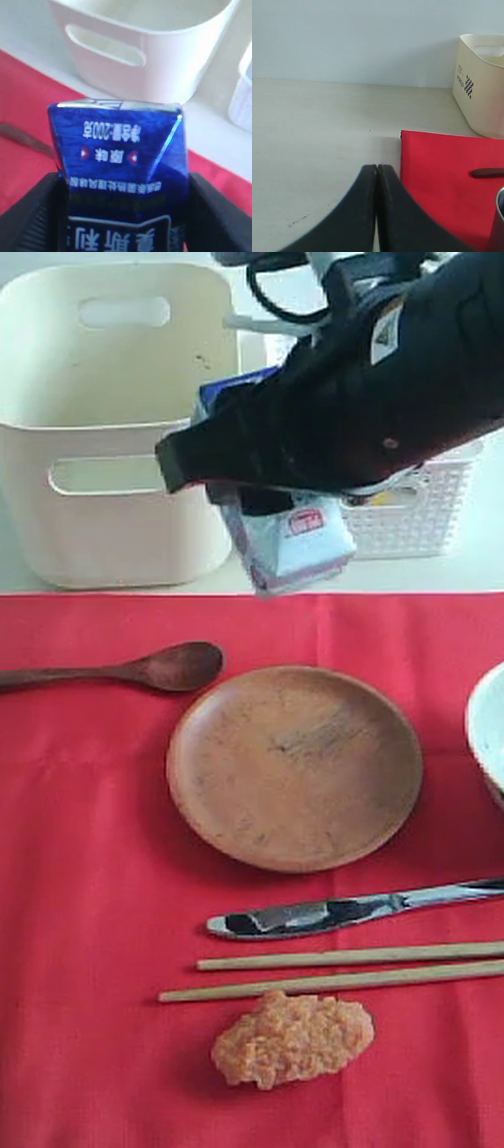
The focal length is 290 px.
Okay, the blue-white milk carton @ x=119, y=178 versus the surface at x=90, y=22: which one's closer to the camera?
blue-white milk carton @ x=119, y=178
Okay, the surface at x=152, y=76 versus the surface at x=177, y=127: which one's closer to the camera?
surface at x=177, y=127
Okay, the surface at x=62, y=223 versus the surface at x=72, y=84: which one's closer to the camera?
surface at x=62, y=223
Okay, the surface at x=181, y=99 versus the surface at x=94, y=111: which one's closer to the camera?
surface at x=94, y=111
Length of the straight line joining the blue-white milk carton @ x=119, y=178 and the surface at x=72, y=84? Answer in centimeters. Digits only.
28.8
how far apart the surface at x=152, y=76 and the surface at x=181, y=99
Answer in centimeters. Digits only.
6.6
